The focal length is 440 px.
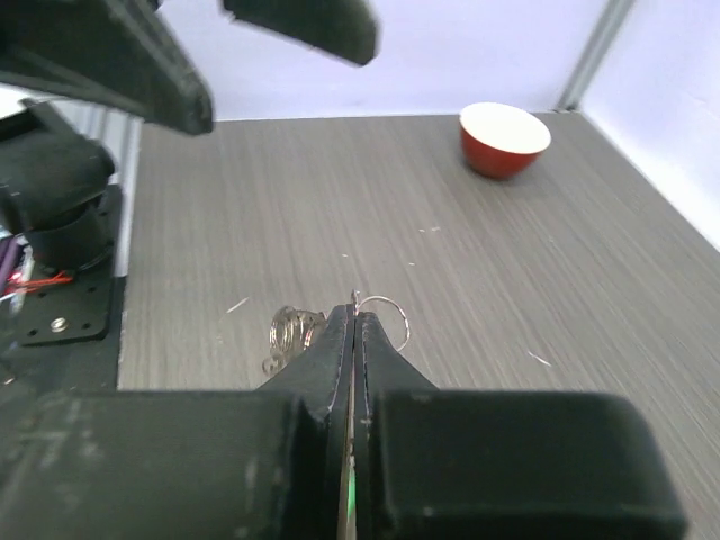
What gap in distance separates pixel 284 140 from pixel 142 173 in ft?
0.60

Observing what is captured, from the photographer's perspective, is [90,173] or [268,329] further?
[268,329]

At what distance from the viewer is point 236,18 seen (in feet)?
0.56

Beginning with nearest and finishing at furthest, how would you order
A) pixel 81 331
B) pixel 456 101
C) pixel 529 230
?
pixel 81 331 < pixel 529 230 < pixel 456 101

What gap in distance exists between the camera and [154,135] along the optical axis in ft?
1.87

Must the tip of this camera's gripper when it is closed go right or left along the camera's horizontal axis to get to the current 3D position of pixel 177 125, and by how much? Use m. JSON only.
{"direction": "left", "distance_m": 0.042}

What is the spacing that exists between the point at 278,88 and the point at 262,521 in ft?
2.31

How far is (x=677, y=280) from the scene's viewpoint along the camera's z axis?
51.3 centimetres

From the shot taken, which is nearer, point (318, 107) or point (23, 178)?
point (23, 178)

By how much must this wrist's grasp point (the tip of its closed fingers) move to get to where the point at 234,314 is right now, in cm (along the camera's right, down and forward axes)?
(-11.5, 2.4, 26.0)

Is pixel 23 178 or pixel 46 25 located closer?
pixel 46 25

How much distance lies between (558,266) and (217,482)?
0.53 m

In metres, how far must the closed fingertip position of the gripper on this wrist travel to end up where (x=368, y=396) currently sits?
0.07

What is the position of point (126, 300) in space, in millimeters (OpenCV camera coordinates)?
(-217, 29, 404)

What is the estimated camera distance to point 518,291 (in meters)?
0.47

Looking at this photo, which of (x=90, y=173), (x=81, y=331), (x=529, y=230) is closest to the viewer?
(x=90, y=173)

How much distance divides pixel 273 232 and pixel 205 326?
0.13 meters

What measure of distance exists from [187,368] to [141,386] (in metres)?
0.04

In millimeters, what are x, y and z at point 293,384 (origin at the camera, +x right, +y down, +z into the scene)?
(-13, 22, 85)

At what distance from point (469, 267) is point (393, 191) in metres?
0.14

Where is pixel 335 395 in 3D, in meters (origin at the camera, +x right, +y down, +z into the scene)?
(-0.005, 0.022, 0.079)

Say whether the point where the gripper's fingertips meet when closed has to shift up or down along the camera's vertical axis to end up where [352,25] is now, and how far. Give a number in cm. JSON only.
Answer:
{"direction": "up", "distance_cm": 10.0}

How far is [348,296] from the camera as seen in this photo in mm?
439

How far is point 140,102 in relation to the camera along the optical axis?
108mm

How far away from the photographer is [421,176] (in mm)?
579

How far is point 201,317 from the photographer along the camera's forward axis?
1.320ft

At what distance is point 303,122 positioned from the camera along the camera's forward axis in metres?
0.63
